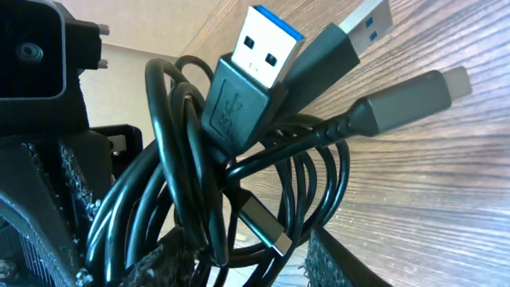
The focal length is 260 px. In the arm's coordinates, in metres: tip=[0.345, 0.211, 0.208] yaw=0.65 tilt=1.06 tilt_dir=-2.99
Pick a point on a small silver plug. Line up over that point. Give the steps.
Small silver plug: pixel (267, 227)
Where the gripper would land: (252, 237)
Offset right in the image: about -0.009 m, after correcting for the viewing angle (in raw pixels, the point is right of the landing spot)
Offset up in the image: about -0.002 m
Image right, in the arm's axes = (cos(yaw), sin(yaw)) = (cos(0.65), sin(0.65)) = (0.796, 0.605)
Image up, in the arm's axes = (-sin(yaw), cos(yaw)) = (-0.605, 0.796)
Move = offset right * image right + offset up * image up = -0.009 * (0.796, 0.605) + (-0.002) * (-0.605, 0.796) = (-0.006, -0.007) m
Target = tip + move = (0.345, 0.211) + (-0.006, -0.007) = (0.339, 0.204) m
Length of the move = sqrt((-0.006)^2 + (-0.007)^2) = 0.009 m
Lined up before the move (within 0.02 m)? 0.009 < 0.02, so yes
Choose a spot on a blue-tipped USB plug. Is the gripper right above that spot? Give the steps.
Blue-tipped USB plug: pixel (259, 48)
Where the gripper would land: (252, 237)
Offset right in the image: about 0.018 m
Offset up in the image: about 0.062 m
Image right, in the arm's axes = (cos(yaw), sin(yaw)) = (cos(0.65), sin(0.65)) = (0.796, 0.605)
Image up, in the arm's axes = (-sin(yaw), cos(yaw)) = (-0.605, 0.796)
Move = offset right * image right + offset up * image up = 0.018 * (0.796, 0.605) + 0.062 * (-0.605, 0.796) = (-0.023, 0.060) m
Target = tip + move = (0.345, 0.211) + (-0.023, 0.060) = (0.322, 0.271) m
Length of the move = sqrt((-0.023)^2 + 0.060^2) = 0.064 m
Lined up (within 0.02 m)? 0.064 >= 0.02, so no
